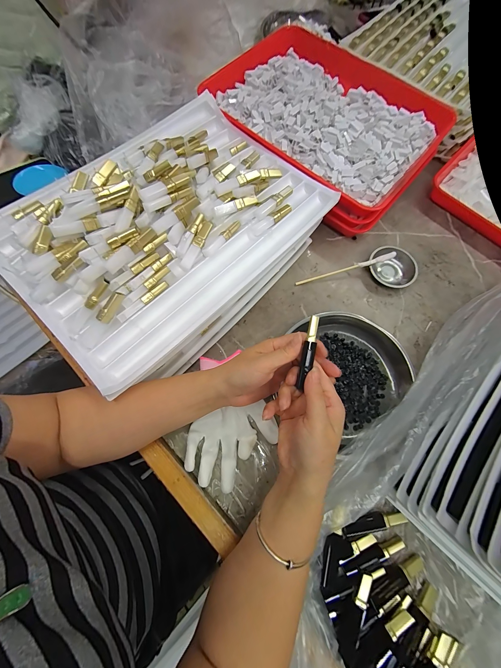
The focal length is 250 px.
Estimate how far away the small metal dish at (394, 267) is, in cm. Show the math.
Edges: (369, 268), (418, 268)
Actual span: about 8.6 cm
Apparent span = 418 - 369 = 49 px
Distance = focal length * actual span / apparent span = 250 * 8.6 / 49 = 43.9 cm
